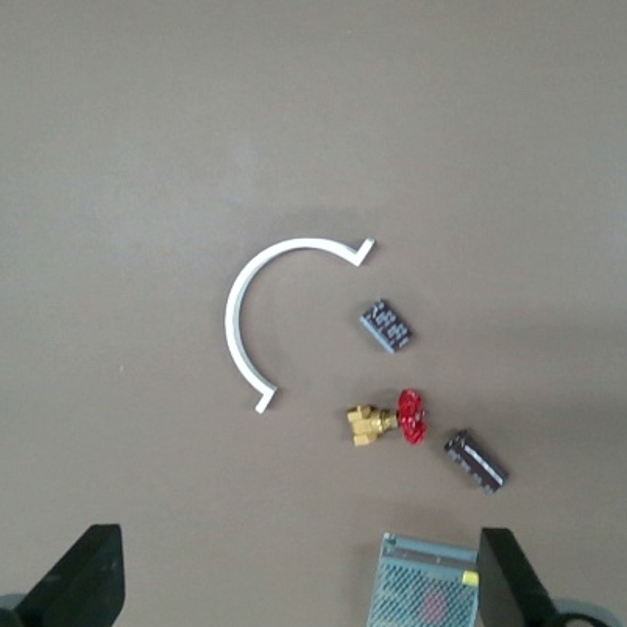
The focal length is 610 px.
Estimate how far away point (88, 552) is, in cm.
13.3
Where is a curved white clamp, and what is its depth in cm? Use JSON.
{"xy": [297, 244], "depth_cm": 58.1}
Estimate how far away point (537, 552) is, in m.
0.609
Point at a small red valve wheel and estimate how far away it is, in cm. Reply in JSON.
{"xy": [412, 404], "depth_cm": 56.3}
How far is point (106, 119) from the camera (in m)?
0.600
